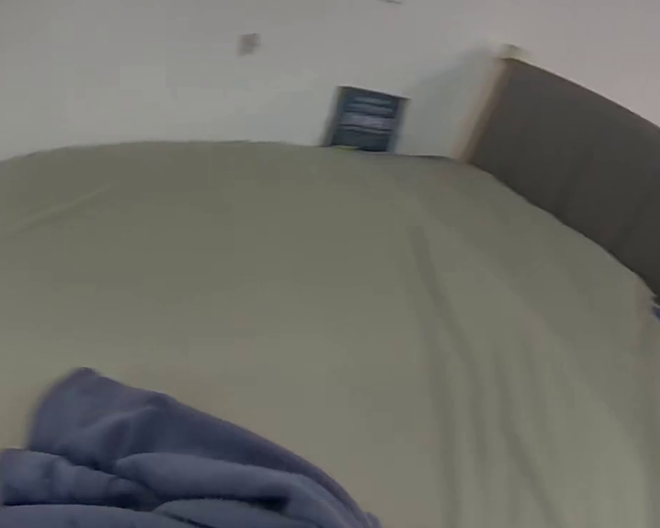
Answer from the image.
(1) Depth reading at the spot at (239, 412) (mm)? Number only.
Solution: 263
(2) Is it the spot at (433, 478) or the spot at (185, 286) that's closer to the camera?
Solution: spot at (433, 478)
(3) i need the depth for the spot at (518, 229)
Report lengths in mm. Number only.
Solution: 657
(4) So how far away from us is the spot at (575, 173) in this picture (mm)? Number only.
Solution: 708
